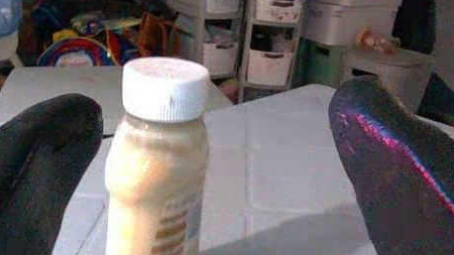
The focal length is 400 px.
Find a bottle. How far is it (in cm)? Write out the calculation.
Pixel: (155, 196)
Endpoints: (108, 193), (202, 200)
Span in pixels = sqrt((202 - 108)^2 + (200 - 193)^2) = 94 px
Real span ≈ 4.4 cm
Depth = focal length * real span / span in pixels = 400 * 4.4 / 94 = 18.7 cm
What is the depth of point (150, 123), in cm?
17.2
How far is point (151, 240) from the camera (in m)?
0.178
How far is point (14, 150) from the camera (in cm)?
6.8
